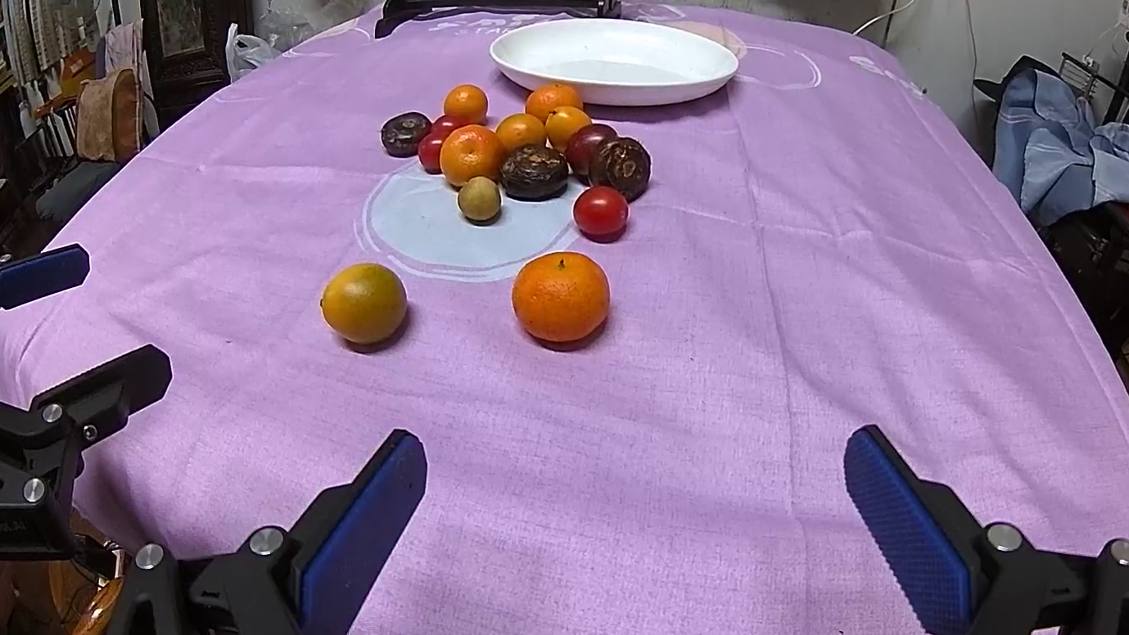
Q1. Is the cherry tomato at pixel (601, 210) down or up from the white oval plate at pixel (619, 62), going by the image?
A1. down

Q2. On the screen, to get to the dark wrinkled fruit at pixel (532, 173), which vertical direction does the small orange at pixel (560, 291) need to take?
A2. up

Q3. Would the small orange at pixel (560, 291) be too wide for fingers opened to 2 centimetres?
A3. yes

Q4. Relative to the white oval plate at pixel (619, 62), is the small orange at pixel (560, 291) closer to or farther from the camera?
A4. closer

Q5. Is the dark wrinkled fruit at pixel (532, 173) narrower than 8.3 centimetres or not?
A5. yes

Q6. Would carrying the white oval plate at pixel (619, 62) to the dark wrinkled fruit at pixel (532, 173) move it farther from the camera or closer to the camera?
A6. closer

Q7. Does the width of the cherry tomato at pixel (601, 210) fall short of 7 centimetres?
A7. yes

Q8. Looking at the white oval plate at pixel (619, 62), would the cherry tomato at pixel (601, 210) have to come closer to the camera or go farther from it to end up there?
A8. farther

